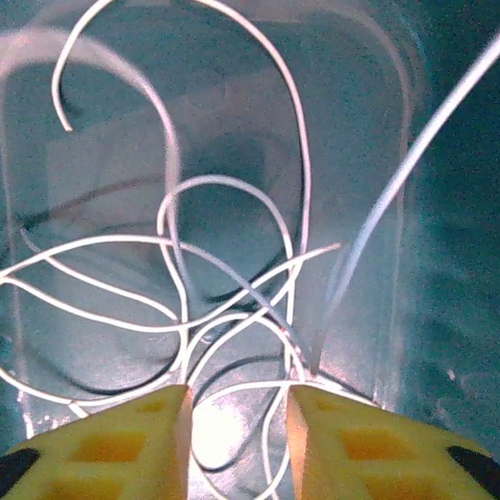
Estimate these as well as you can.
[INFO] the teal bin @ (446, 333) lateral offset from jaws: Right: 6.2 centimeters.
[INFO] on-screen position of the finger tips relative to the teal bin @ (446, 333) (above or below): Below.
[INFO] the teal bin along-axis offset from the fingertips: 3.0 centimeters.
